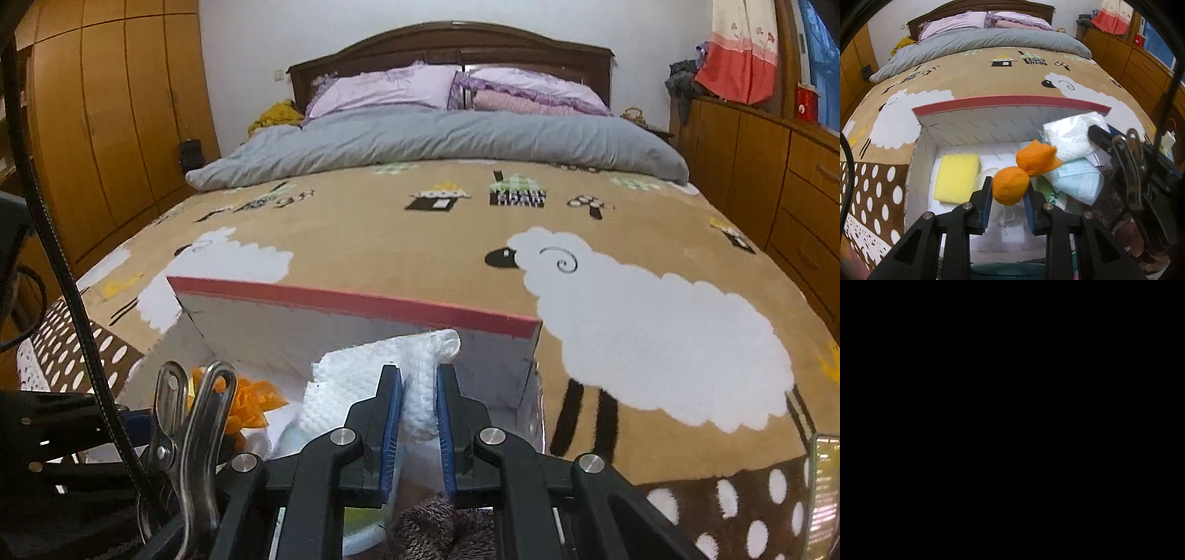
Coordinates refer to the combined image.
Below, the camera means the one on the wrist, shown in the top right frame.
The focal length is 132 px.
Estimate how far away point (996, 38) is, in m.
0.579
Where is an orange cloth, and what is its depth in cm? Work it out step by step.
Pixel: (1023, 172)
Opposite edges: (993, 197), (1053, 146)
Apparent span = √((1053 - 993)² + (197 - 146)²) = 79 px
Actual span ≈ 5.9 cm
Depth = focal length × actual span / apparent span = 132 × 5.9 / 79 = 9.9 cm
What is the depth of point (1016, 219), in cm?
14.7
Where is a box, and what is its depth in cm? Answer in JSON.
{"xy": [1010, 103], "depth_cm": 14.7}
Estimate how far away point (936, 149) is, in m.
0.201
